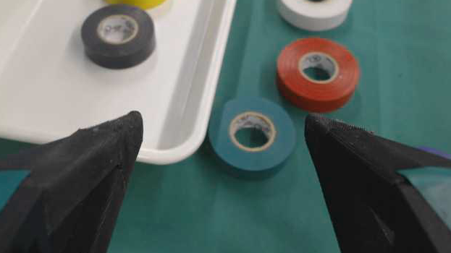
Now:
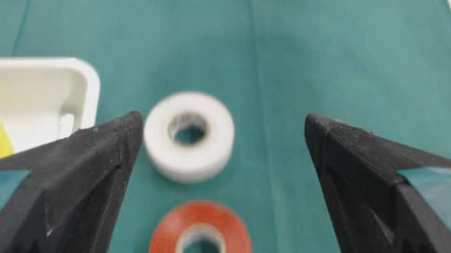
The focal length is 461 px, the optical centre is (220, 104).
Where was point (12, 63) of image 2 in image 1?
out of view
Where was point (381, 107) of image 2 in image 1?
out of view
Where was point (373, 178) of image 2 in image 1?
on the gripper
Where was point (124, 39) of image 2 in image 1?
out of view
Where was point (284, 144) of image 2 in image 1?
[391, 20]
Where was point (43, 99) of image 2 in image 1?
out of view
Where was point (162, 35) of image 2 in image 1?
out of view
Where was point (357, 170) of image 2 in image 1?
on the gripper
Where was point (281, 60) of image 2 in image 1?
out of view
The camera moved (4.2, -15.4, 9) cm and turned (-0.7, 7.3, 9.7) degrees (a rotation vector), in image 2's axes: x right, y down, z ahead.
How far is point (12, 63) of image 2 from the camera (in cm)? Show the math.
Same point in image 1: out of view, so can't triangulate
Depth by eye ≈ 39.5 cm
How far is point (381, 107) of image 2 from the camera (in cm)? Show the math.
Same point in image 1: out of view, so can't triangulate
Depth by eye ≈ 43.4 cm
